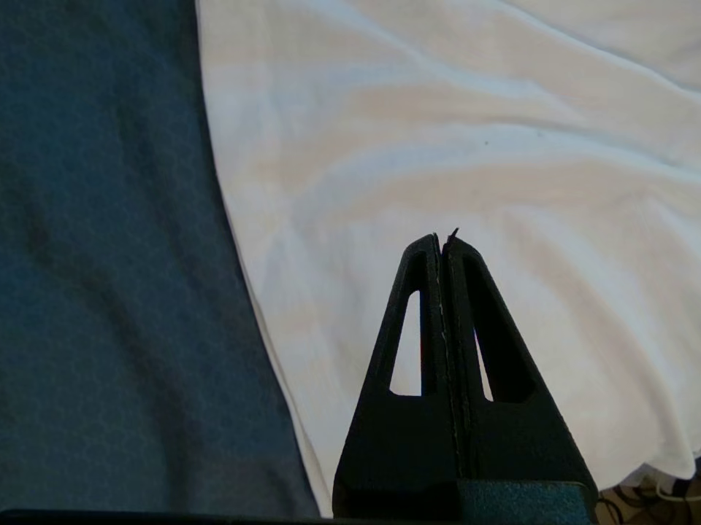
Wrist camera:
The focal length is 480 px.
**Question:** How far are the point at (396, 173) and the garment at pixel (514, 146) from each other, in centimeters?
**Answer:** 7.9 cm

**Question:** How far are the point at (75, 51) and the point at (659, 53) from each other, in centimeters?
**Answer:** 35.3 cm

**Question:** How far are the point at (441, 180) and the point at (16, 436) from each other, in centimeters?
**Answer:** 20.6 cm

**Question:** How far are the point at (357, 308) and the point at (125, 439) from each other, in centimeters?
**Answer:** 10.9 cm

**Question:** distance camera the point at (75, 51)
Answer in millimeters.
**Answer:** 184 mm

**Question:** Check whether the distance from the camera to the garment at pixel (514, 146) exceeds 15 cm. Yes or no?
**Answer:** Yes

